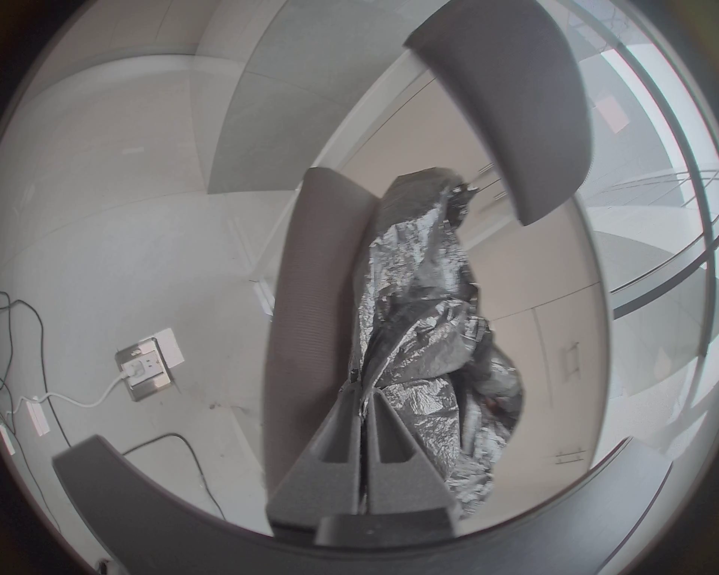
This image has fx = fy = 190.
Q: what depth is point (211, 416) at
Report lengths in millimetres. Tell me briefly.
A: Around 340 millimeters.
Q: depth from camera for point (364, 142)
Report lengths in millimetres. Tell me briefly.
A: Estimated at 622 millimeters.
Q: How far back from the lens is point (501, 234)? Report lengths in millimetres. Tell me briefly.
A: Depth: 464 millimeters.
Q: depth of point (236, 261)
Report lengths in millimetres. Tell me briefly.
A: Depth: 514 millimeters.
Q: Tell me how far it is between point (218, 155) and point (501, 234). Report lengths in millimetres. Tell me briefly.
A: Somewhere around 825 millimeters.
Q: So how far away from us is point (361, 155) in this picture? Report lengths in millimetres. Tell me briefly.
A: Roughly 655 millimeters from the viewpoint.
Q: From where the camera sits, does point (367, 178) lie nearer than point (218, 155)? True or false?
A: false
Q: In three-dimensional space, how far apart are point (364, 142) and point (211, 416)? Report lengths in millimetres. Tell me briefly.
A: Straight line: 976 millimeters.
